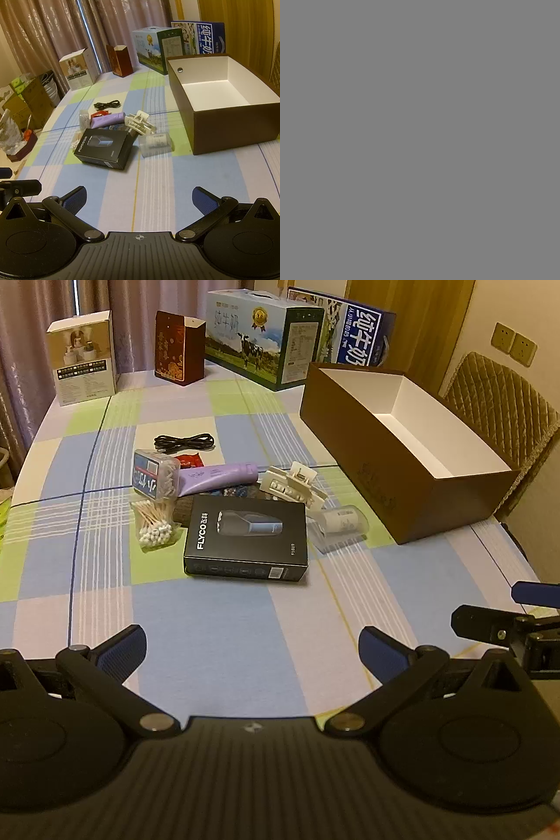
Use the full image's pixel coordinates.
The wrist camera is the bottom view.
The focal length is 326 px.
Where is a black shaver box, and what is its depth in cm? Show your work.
Pixel: (246, 539)
Opposite edges: (188, 530), (306, 540)
Apparent span = √((306 − 188)² + (540 − 530)²) = 118 px
Physical span ≈ 12.3 cm
Distance = focal length × physical span ÷ apparent span = 326 × 12.3 ÷ 118 = 34.0 cm
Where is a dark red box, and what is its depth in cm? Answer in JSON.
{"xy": [178, 348], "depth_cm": 57.5}
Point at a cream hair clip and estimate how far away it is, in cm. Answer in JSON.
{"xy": [292, 484], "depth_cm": 40.5}
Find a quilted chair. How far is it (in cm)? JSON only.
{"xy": [501, 408], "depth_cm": 69.3}
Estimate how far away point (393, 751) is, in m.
0.048
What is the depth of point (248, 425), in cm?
55.6
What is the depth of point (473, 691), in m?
0.061
